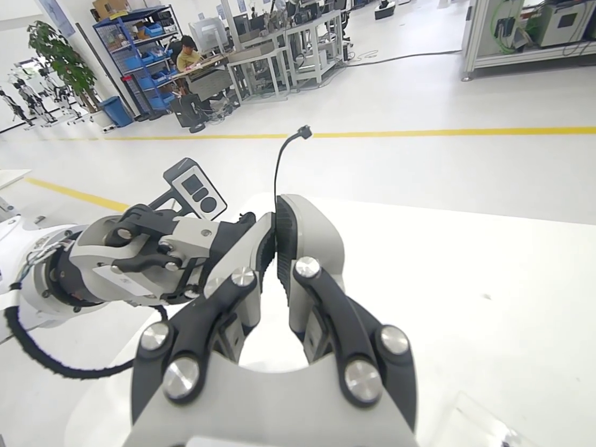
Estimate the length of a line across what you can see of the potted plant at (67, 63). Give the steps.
Physical size ≈ 52.7 cm
Edge pixels: (57, 74), (78, 54)
Size in the image = √((78 - 57)² + (74 - 54)²) = 29 px
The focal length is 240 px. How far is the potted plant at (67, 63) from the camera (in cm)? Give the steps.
Distance from the camera = focal length × physical size / size in the image = 240 × 52.7 / 29 = 436.1 cm
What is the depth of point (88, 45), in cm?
414.7
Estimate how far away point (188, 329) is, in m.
0.07
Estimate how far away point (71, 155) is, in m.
4.23
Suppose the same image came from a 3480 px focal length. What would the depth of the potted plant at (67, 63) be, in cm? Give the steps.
Distance from the camera = focal length × physical size / size in the image = 3480 × 52.7 / 29 = 6324.0 cm
